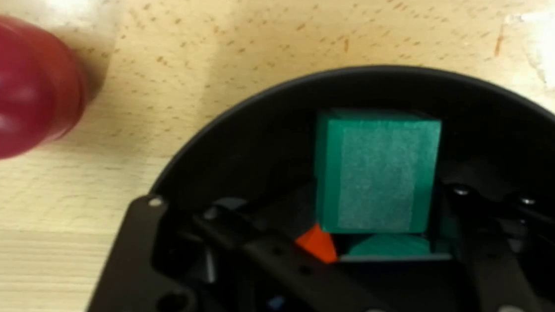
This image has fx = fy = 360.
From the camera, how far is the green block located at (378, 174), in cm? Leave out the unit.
12.6

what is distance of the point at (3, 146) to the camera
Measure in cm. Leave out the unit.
12.6

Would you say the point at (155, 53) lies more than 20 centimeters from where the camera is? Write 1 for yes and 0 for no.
0

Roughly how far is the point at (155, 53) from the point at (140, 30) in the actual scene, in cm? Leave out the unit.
1.1

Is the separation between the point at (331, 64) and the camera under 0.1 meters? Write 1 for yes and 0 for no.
0

